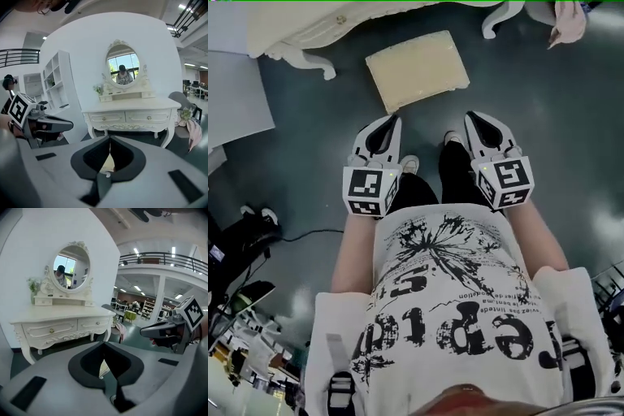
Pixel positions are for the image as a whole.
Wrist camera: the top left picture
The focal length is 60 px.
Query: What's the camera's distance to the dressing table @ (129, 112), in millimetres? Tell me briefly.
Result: The range from the camera to the dressing table @ (129, 112) is 468 mm.
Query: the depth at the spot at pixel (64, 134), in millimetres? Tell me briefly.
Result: The camera sees the spot at pixel (64, 134) at a depth of 1006 mm.
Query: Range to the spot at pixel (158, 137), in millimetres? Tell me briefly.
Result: Seen from the camera, the spot at pixel (158, 137) lies at a depth of 751 mm.
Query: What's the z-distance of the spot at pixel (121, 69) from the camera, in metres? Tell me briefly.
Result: The camera sees the spot at pixel (121, 69) at a depth of 0.724 m.
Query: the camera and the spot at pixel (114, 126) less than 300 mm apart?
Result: no
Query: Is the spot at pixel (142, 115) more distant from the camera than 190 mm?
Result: yes
